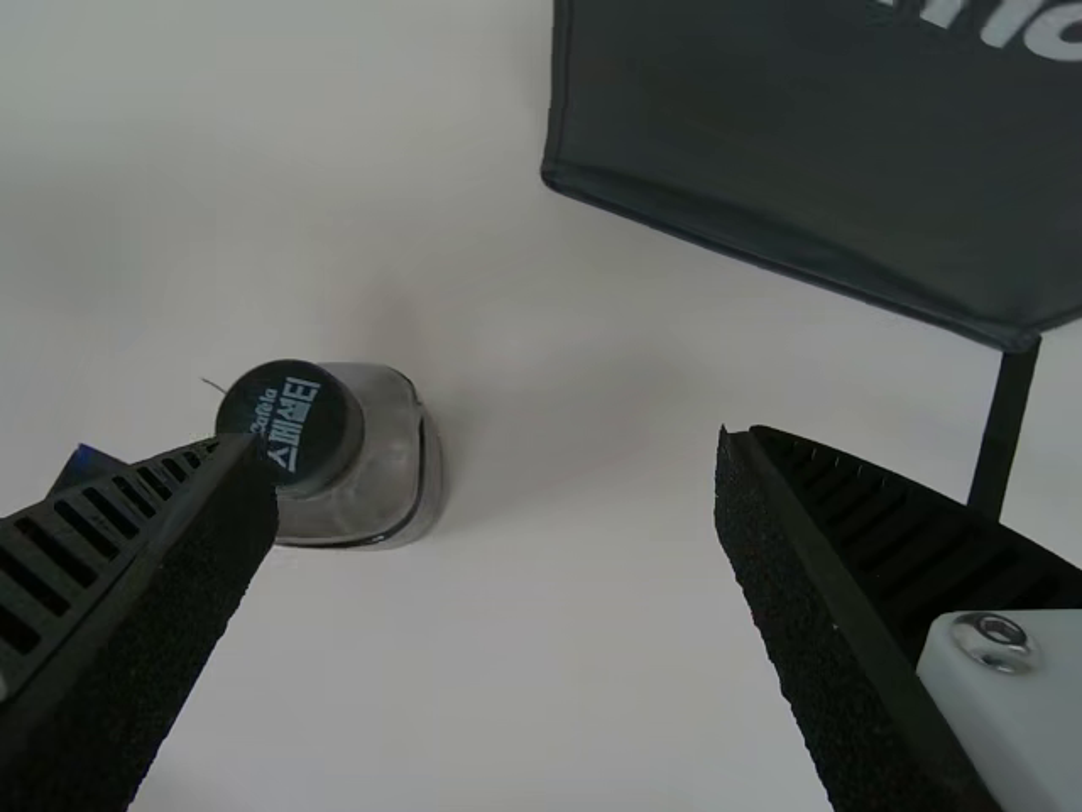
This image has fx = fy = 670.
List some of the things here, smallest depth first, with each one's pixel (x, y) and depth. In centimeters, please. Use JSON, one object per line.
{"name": "clear bottle with black cap", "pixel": [354, 454], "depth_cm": 19.4}
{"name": "black fabric bag", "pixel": [922, 159], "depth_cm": 26.6}

